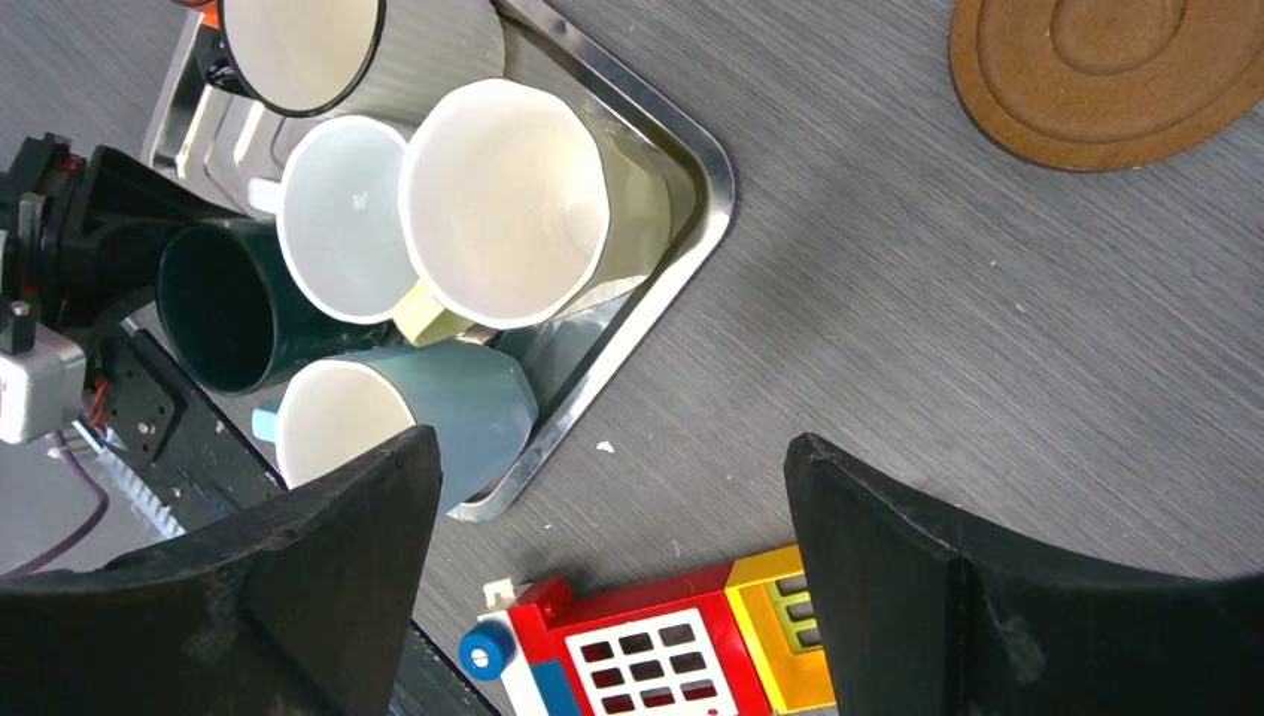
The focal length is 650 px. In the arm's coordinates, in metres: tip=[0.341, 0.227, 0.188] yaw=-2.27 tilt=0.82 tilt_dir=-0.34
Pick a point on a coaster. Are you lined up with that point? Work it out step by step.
Coaster: pixel (1099, 81)
Going straight down, the gripper lands at: (743, 362)
Gap right in the picture ≈ 0.133 m
Gap up in the picture ≈ 0.113 m
Picture right, in the arm's axes = (cos(yaw), sin(yaw)) = (cos(-2.27), sin(-2.27)) = (-0.644, -0.765)
Picture up, in the arm's axes = (-sin(yaw), cos(yaw)) = (0.765, -0.644)
Move = gap right · picture right + gap up · picture up = 0.133 · (-0.644, -0.765) + 0.113 · (0.765, -0.644) = (0.001, -0.175) m
New position = tip + move = (0.341, 0.227) + (0.001, -0.175) = (0.342, 0.052) m
Distance to move = √(0.001² + (-0.175)²) = 0.175 m
Lined up (within 0.02 m)? 0.175 ≥ 0.02, so no
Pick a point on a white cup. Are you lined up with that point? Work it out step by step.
White cup: pixel (331, 55)
Going straight down, the gripper lands at: (743, 362)
Gap right in the picture ≈ -0.154 m
Gap up in the picture ≈ 0.130 m
Picture right, in the arm's axes = (cos(yaw), sin(yaw)) = (cos(-2.27), sin(-2.27)) = (-0.644, -0.765)
Picture up, in the arm's axes = (-sin(yaw), cos(yaw)) = (0.765, -0.644)
Move = gap right · picture right + gap up · picture up = -0.154 · (-0.644, -0.765) + 0.130 · (0.765, -0.644) = (0.199, 0.034) m
New position = tip + move = (0.341, 0.227) + (0.199, 0.034) = (0.540, 0.261) m
Distance to move = √(0.199² + 0.034²) = 0.202 m
Lined up (within 0.02 m)? 0.202 ≥ 0.02, so no
